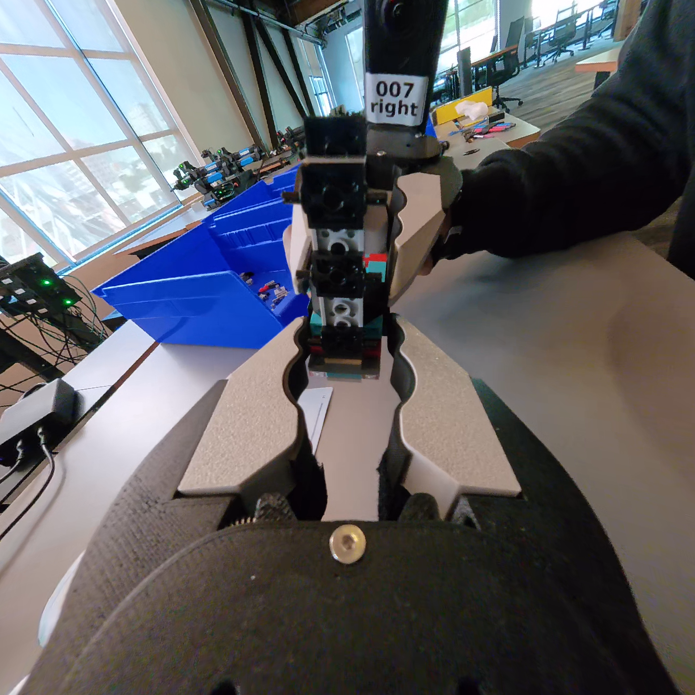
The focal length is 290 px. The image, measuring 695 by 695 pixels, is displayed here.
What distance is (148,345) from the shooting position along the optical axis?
44.9 cm

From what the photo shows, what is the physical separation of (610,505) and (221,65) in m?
6.374

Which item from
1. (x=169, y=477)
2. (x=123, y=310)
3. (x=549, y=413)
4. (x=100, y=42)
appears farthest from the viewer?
(x=100, y=42)

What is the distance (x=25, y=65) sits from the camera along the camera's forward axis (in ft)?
7.485

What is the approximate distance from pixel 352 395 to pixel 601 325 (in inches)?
7.36

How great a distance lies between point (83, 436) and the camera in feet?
1.057

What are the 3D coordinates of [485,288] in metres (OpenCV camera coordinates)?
(0.134, -0.057, 0.282)

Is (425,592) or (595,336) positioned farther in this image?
(595,336)

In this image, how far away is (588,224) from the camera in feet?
0.893

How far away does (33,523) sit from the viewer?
0.813ft

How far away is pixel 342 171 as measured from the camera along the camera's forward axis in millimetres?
77

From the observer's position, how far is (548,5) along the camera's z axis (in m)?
4.815

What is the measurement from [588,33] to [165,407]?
7.792 metres

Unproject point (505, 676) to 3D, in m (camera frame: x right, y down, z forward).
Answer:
(0.020, 0.043, 0.038)

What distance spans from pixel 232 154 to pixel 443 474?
10.043 feet

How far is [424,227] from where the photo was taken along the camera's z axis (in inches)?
5.53

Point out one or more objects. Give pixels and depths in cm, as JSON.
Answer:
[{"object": "grey table", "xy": [526, 338], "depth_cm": 22.1}, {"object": "lego model", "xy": [338, 270], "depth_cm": 9.8}, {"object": "blue bin", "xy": [195, 297], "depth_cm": 29.4}]

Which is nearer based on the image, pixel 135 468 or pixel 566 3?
pixel 135 468
